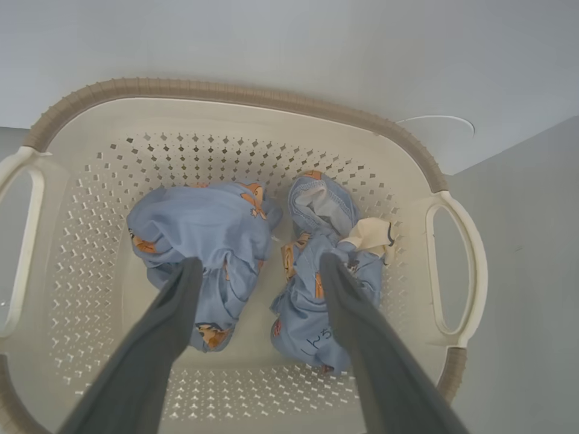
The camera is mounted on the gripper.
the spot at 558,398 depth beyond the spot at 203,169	0.108 m
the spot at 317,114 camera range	0.221 m
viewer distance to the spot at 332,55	0.179 m
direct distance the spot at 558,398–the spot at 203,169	0.509 m
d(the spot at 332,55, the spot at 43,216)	0.199 m
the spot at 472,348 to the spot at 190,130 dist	0.389 m
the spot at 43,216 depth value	0.164 m
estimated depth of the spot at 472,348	0.360 m
